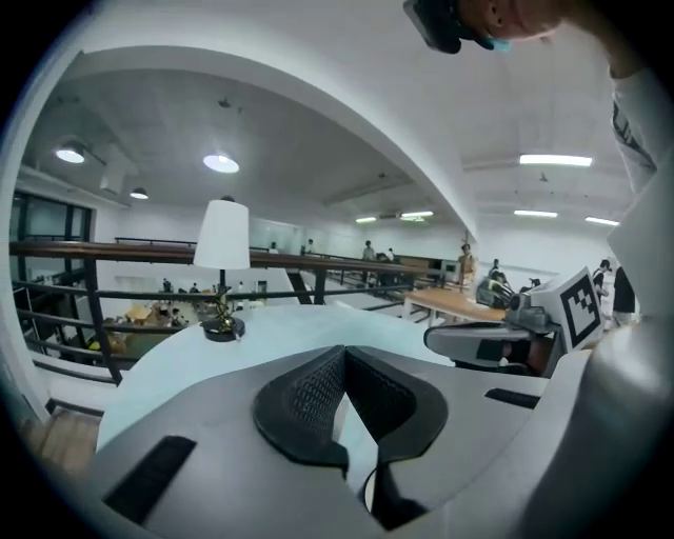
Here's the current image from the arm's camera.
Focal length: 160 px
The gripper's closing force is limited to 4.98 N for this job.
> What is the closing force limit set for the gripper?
4.98 N
> Need to know how much deeper the spot at (365,298) is than the spot at (402,125). [millimeters]
2727
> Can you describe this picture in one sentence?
A gripper reaches over a pale curved table holding a lamp, beside a railing that overlooks a large indoor space with people in the background.
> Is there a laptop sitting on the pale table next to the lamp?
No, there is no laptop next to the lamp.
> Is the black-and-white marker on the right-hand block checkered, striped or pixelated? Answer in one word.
Pixelated
> How far away does the white-shaded lamp @ (222,264) sit from the point where this was shot? [millimeters]
340
